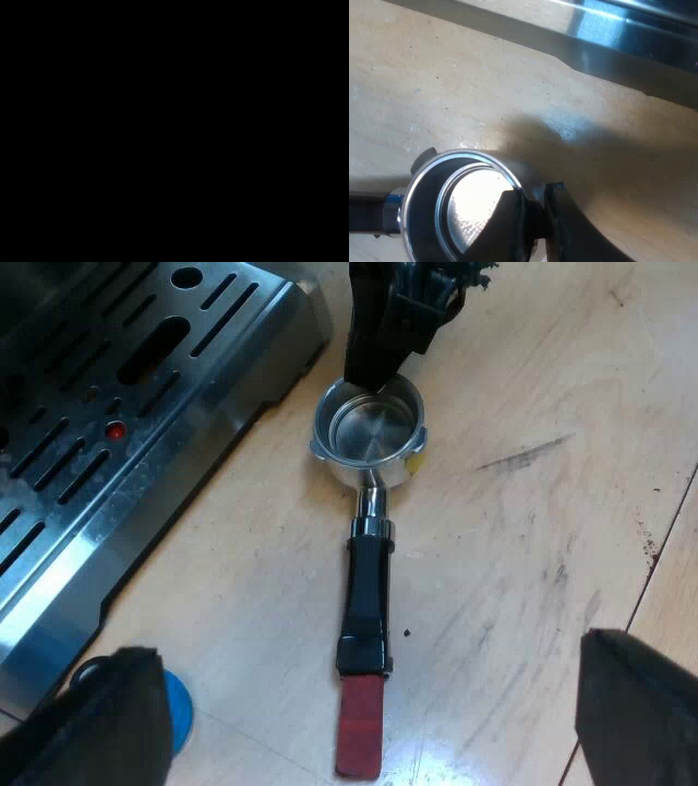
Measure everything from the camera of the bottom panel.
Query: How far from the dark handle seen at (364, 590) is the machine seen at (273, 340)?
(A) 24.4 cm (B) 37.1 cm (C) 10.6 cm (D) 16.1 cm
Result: (D) 16.1 cm
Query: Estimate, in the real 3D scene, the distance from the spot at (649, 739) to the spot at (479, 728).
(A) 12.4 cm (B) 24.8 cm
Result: (B) 24.8 cm
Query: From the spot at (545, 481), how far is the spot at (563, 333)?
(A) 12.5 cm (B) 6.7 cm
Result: (A) 12.5 cm
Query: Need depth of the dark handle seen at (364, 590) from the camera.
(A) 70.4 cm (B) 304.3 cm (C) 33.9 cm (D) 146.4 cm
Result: (C) 33.9 cm
